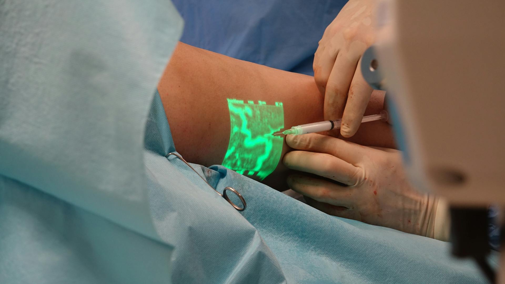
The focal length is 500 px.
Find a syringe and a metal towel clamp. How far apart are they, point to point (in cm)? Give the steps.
Syringe: pixel (329, 125), depth: about 52.8 cm
Metal towel clamp: pixel (223, 191), depth: about 43.1 cm
Difference in the image plane: about 12.3 cm
Depth difference = 52.8 - 43.1 = 9.7 cm
Straight-line distance = sqrt(difference in the image plane^2 + depth difference^2) = sqrt(12.3^2 + 9.7^2) = 15.7 cm
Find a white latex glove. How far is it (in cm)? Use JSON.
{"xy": [362, 182], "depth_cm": 52.7}
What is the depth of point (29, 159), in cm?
30.5
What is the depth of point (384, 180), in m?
0.536
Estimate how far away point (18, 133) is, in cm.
30.1
